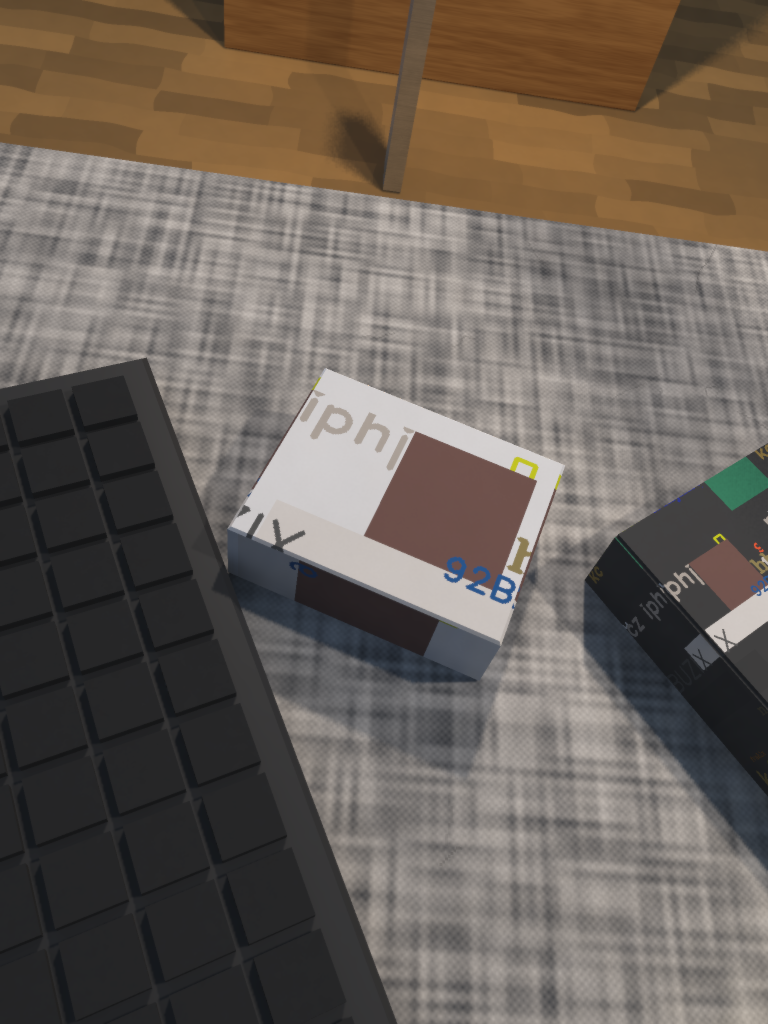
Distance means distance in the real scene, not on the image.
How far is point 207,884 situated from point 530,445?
176 mm

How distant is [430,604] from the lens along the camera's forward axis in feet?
0.79

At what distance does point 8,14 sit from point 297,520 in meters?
1.75

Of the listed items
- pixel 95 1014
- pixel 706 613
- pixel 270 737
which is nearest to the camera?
pixel 95 1014

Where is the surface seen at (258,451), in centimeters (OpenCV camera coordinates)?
(-4.1, -2.0, 29.1)

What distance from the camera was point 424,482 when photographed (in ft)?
0.85

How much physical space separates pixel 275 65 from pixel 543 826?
1.68 meters

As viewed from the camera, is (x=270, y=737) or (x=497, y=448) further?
(x=497, y=448)

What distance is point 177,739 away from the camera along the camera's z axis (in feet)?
0.73

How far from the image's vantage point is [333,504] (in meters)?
0.25

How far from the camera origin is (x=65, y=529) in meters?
0.25

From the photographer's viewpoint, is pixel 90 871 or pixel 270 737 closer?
pixel 90 871

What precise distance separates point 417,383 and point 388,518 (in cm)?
8.0

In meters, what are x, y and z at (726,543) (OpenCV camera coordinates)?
(0.101, 0.009, 0.262)

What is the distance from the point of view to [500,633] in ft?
0.78

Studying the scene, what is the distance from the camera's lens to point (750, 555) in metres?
0.26

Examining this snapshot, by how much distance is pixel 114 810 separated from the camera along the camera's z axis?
0.21 metres

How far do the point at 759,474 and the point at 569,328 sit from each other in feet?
0.32

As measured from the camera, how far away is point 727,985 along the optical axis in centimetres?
22.4

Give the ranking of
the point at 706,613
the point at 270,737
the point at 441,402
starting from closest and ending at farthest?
the point at 270,737 → the point at 706,613 → the point at 441,402

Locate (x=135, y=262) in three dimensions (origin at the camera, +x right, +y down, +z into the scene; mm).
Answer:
(-92, -92, 328)

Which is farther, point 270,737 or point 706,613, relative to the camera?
point 706,613

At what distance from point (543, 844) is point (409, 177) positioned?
1436 millimetres
